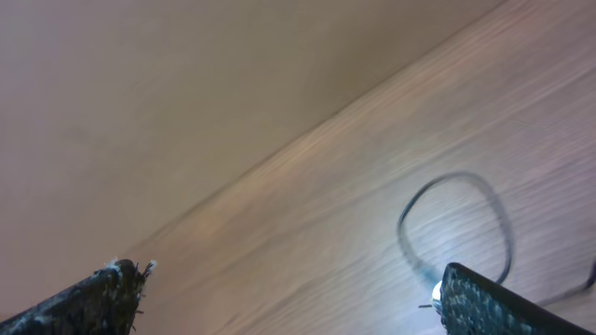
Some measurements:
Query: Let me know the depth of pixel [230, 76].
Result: 0.445 meters
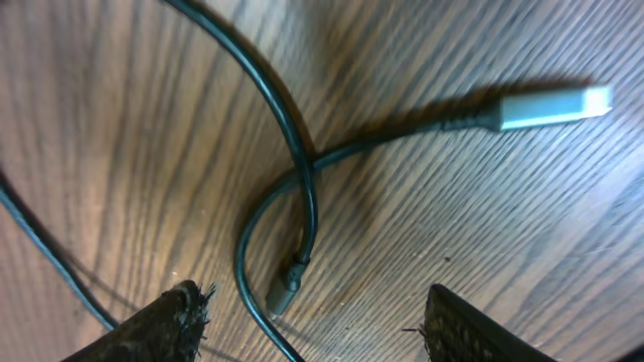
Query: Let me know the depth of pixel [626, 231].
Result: 0.113 meters
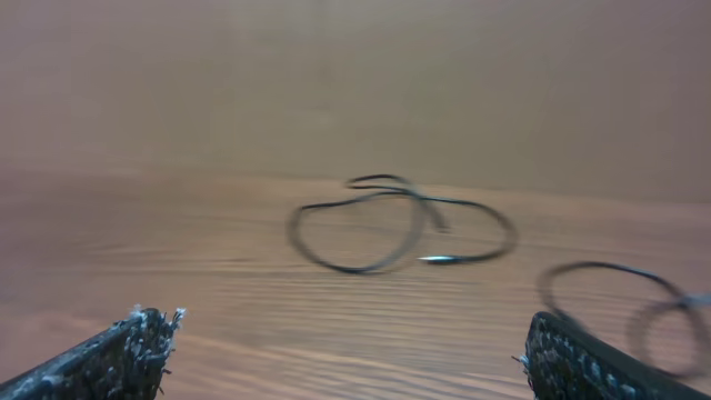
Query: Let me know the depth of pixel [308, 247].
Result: 0.455 meters
